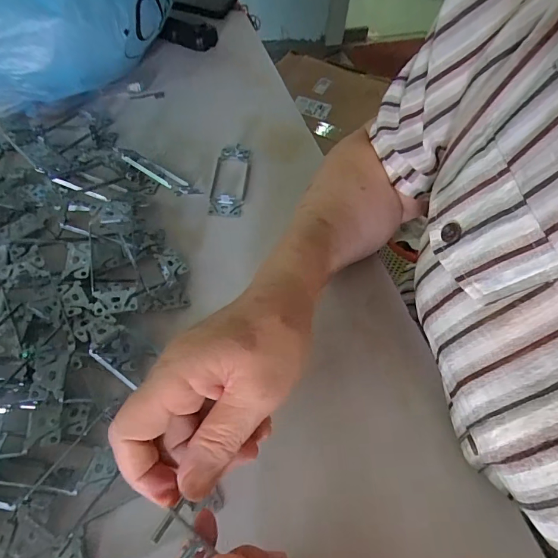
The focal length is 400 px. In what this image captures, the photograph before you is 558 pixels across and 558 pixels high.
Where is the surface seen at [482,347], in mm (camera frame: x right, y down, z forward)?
(118, 40, 230)

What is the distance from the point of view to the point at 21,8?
402 millimetres

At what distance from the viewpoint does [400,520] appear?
273 mm

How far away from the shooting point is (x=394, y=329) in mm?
353

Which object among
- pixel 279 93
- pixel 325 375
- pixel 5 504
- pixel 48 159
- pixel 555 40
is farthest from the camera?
pixel 279 93

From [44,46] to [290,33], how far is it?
1838mm

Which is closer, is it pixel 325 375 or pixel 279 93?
pixel 325 375

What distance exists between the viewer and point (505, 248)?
221mm

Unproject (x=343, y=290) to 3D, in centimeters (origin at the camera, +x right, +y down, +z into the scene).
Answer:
(5.9, 1.0, 36.3)

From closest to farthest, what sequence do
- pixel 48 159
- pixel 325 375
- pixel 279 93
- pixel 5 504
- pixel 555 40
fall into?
1. pixel 555 40
2. pixel 5 504
3. pixel 325 375
4. pixel 48 159
5. pixel 279 93

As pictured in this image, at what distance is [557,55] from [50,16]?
44.9cm

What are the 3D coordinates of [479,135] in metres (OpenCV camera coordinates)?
(0.124, -0.089, 0.246)

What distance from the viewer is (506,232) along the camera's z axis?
220 millimetres

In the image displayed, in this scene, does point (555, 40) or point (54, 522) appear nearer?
point (555, 40)

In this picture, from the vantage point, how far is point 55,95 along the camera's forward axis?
45.6cm

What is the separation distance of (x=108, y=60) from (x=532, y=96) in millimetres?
452

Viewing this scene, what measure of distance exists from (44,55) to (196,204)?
22.9 cm

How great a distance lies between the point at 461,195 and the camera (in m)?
0.24

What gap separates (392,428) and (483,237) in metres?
0.16

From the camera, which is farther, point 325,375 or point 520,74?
point 325,375

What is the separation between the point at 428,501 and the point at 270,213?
0.29 metres

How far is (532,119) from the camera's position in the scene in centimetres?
21.5

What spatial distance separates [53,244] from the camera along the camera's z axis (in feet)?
1.13
